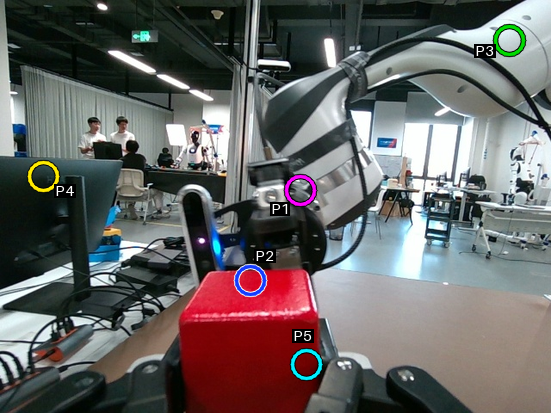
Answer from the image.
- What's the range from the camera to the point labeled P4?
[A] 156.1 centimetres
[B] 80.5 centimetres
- B
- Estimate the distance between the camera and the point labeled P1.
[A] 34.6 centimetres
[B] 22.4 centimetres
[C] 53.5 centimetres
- A
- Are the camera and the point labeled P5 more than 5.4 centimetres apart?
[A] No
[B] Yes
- B
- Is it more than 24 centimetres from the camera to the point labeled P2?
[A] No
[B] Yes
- A
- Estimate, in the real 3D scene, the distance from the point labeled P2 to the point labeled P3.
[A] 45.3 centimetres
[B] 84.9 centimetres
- A
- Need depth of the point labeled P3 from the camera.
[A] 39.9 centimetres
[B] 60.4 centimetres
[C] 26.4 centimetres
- A
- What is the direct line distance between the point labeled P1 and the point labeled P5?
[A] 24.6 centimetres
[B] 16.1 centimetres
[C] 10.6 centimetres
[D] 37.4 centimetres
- A
